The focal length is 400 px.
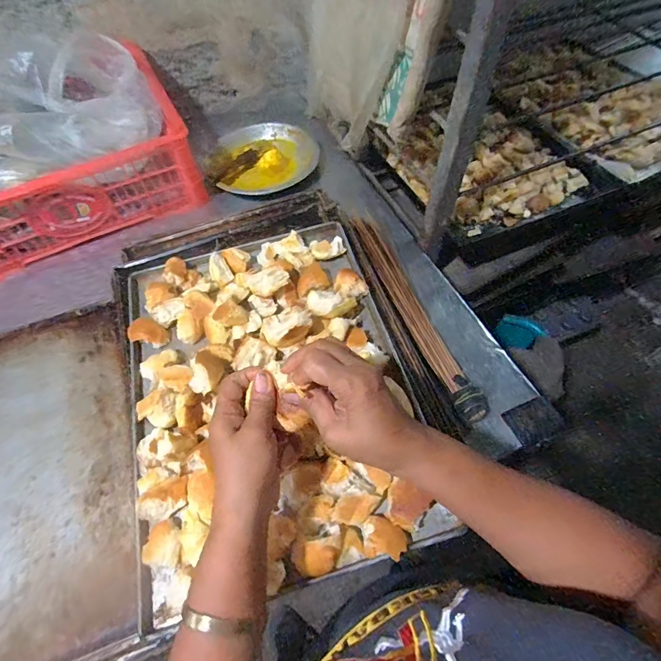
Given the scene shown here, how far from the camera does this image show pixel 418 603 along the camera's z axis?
0.334 metres

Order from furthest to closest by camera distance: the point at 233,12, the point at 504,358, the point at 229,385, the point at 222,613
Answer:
the point at 233,12 → the point at 504,358 → the point at 229,385 → the point at 222,613

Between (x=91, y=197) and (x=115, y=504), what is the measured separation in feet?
1.529

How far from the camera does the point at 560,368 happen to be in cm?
90.6

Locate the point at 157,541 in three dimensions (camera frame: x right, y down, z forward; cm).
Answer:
(-16.8, 20.5, 38.9)

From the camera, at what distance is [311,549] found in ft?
1.207

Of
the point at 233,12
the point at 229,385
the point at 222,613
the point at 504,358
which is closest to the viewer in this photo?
the point at 222,613

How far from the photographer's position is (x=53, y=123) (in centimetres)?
61.1

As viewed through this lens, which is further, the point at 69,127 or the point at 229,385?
the point at 69,127

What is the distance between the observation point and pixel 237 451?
1.043 feet

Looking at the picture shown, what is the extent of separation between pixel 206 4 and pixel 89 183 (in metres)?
0.433

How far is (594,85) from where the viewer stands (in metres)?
0.917

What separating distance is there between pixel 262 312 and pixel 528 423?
1.227ft

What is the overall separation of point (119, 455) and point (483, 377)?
49.1cm

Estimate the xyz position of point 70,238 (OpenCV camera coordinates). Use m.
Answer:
(-0.442, -0.156, 0.683)

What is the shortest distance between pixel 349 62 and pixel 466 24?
0.220 metres

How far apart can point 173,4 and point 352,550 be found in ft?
3.092

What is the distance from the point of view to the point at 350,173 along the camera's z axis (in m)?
0.781

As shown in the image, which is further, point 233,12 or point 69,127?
point 233,12

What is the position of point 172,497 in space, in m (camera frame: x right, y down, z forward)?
(-0.161, 0.170, 0.410)

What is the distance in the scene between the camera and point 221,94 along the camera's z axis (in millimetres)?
895

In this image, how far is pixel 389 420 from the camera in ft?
1.020
